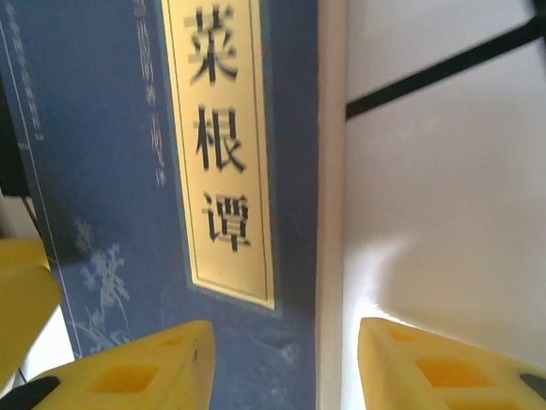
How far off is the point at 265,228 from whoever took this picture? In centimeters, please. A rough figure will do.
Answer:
10
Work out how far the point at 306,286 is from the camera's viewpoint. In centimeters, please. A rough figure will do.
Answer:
10
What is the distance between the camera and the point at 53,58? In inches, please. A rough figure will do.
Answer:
5
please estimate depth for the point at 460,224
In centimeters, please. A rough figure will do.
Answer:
8
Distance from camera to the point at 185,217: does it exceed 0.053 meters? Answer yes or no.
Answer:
Yes
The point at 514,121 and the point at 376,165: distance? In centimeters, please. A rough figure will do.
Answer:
3
